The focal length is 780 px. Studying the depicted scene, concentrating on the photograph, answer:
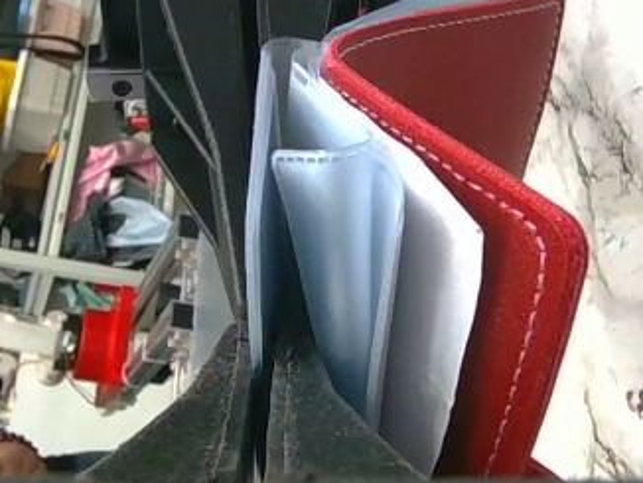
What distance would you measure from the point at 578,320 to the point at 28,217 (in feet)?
7.421

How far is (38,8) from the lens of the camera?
2.441 m

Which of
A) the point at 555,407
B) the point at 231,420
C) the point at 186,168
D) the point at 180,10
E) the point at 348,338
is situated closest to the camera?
the point at 231,420

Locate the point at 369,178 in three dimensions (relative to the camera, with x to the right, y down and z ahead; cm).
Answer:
(0.7, -0.9, 11.6)

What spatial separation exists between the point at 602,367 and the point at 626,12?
0.458 feet

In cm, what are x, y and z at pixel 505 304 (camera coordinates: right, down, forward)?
(2.6, 0.9, 10.8)

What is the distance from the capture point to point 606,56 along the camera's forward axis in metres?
0.314

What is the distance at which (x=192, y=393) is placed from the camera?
107 millimetres

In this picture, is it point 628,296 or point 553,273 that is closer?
point 553,273

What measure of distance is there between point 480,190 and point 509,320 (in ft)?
0.061

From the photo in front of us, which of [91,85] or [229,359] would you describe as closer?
[229,359]

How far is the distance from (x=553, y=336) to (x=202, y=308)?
0.779 meters

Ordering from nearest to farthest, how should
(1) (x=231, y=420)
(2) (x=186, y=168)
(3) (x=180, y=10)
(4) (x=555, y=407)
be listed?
(1) (x=231, y=420) → (3) (x=180, y=10) → (2) (x=186, y=168) → (4) (x=555, y=407)

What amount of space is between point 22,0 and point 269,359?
2652 millimetres

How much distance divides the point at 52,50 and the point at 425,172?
8.167ft

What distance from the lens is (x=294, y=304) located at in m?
0.134

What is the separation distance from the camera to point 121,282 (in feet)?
6.980

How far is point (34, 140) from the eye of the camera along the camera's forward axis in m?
2.371

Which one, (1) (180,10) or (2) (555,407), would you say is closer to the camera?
(1) (180,10)

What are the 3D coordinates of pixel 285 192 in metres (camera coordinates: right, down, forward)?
(-0.006, -0.008, 0.125)

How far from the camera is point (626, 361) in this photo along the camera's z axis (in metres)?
0.275

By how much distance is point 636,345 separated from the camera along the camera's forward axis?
0.272 metres

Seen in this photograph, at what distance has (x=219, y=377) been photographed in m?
0.114
